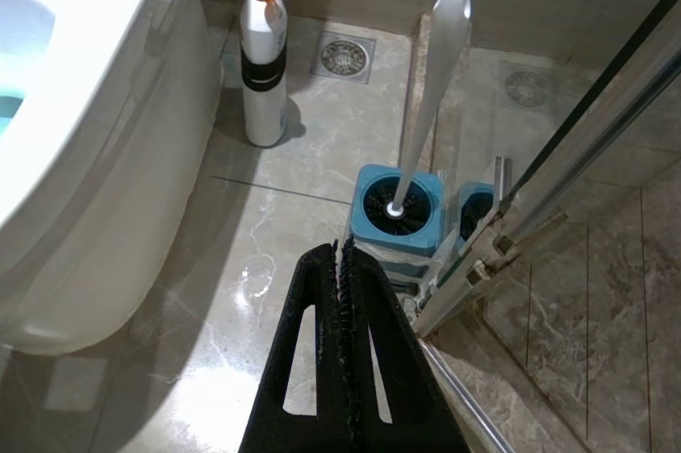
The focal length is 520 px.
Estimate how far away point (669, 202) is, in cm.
79.6
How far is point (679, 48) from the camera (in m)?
0.226
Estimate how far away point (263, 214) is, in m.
0.782
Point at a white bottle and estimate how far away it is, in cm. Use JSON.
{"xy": [269, 128], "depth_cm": 78.4}
